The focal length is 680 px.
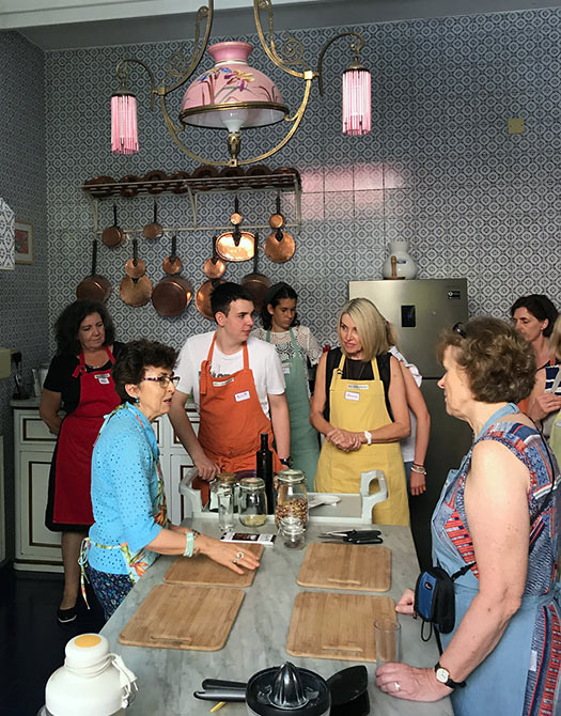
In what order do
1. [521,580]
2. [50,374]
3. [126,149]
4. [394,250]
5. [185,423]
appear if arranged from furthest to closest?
[394,250]
[50,374]
[185,423]
[126,149]
[521,580]

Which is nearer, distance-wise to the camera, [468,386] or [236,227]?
[468,386]

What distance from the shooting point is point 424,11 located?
4.43m

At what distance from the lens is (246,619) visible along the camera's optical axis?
5.27 feet

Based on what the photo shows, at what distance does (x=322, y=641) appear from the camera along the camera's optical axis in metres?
1.48

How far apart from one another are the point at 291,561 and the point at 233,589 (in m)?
0.25

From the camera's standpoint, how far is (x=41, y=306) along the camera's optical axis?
4793 mm

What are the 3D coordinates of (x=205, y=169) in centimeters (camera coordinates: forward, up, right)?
(461, 129, -51)

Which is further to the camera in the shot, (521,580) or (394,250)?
(394,250)

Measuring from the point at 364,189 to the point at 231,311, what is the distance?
217cm

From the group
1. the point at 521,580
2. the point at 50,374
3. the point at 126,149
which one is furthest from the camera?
the point at 50,374

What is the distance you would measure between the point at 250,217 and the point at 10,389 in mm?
1979

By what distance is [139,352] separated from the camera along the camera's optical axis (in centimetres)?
199

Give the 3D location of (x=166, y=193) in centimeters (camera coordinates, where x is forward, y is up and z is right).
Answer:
(484, 118, -82)

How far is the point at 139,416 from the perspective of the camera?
1995mm

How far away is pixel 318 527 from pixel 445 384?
88 centimetres

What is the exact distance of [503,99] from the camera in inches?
177

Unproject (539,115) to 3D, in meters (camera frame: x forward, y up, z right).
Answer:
(4.46, 1.60, 1.71)

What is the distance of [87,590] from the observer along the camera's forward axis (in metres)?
3.89

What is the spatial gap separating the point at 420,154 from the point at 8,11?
105 inches

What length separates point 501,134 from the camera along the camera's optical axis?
451cm

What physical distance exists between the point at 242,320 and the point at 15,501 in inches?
87.2

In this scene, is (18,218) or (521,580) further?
(18,218)
